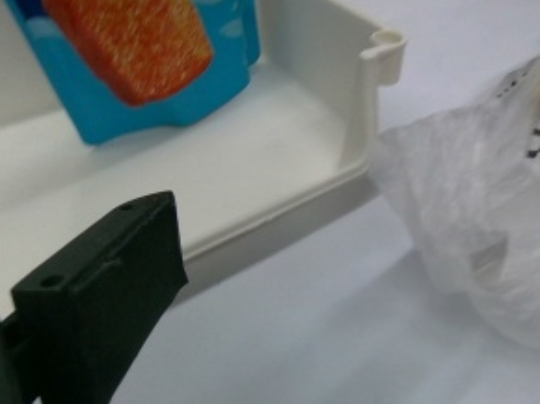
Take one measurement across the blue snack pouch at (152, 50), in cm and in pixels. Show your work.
Actual size ≈ 16.0 cm
Edge pixels: (34, 50), (259, 50)
Size in pixels = 259 − 34 = 225 px
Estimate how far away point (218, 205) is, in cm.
23.9
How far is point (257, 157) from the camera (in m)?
0.268
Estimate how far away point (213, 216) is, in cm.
23.3
